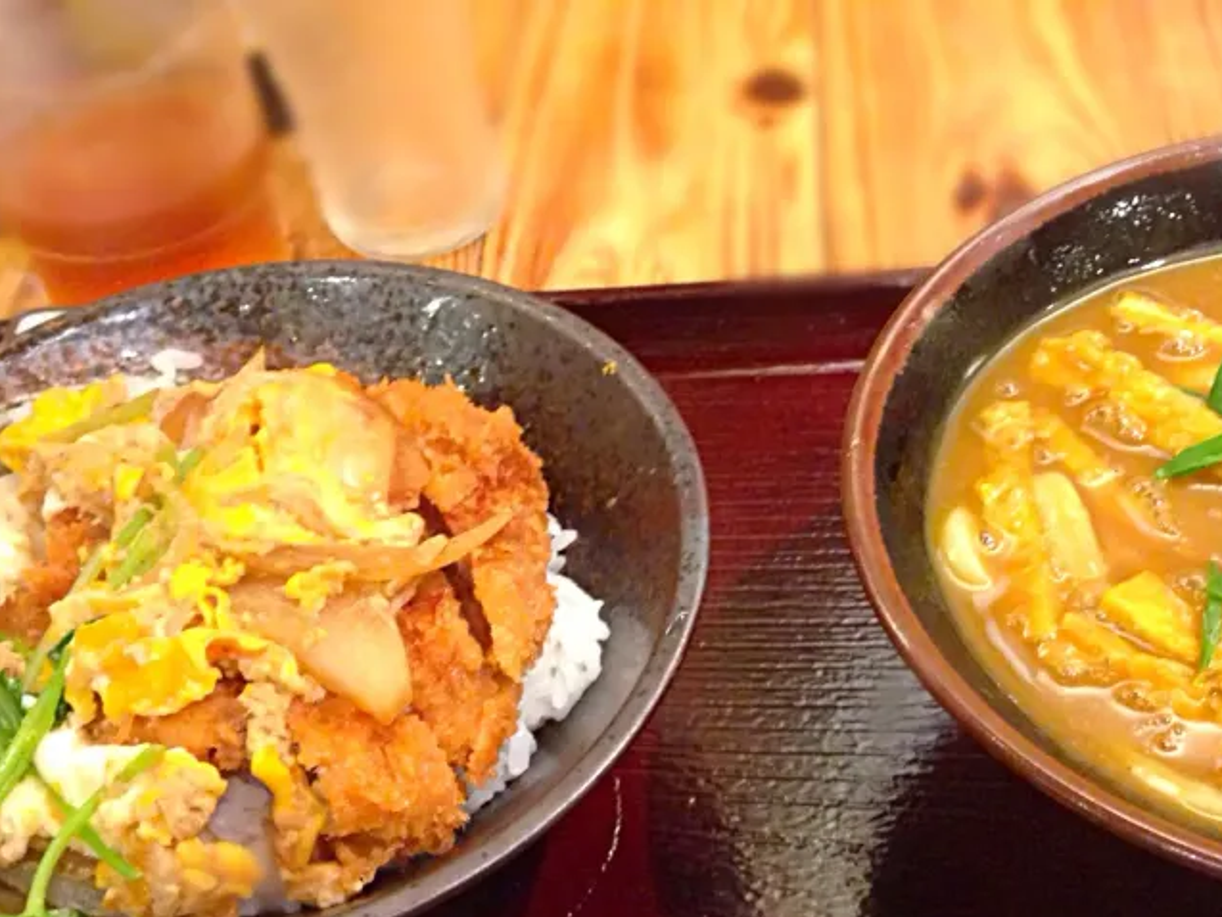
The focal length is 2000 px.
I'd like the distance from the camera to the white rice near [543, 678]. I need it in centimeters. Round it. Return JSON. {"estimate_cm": 40}
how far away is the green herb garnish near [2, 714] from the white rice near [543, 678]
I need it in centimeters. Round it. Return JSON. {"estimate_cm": 10}
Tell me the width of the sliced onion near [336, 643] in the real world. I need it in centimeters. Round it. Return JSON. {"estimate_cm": 2}
